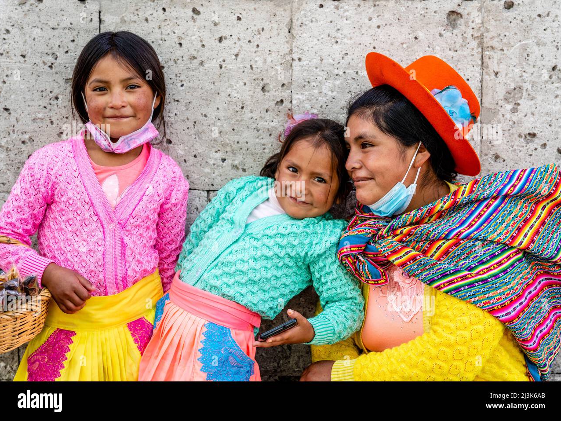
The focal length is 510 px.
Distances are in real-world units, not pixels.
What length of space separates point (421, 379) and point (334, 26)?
210 centimetres

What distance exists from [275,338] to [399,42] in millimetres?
1963

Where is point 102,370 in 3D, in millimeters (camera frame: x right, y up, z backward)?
(-929, -834, -2691)

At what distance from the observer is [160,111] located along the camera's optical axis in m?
3.12

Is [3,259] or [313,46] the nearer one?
[3,259]

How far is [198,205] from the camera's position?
3298 mm

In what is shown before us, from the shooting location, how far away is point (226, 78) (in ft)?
10.5

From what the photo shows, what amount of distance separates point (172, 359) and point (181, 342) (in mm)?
102

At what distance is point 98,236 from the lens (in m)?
2.69

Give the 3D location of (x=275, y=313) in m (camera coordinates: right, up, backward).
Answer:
(-0.03, -0.56, -2.81)

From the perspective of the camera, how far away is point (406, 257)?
2.57 meters

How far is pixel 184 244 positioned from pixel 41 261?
0.77 meters

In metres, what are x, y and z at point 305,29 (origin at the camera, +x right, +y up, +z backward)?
(0.15, 1.12, -3.18)

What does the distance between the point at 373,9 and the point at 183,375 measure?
7.85 feet

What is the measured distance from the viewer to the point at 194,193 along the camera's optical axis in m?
3.29

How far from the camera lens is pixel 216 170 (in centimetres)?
327

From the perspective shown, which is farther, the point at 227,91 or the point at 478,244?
the point at 227,91

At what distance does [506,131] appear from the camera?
10.7ft

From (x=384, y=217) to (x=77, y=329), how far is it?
173 cm

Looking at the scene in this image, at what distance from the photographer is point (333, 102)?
3.20 m
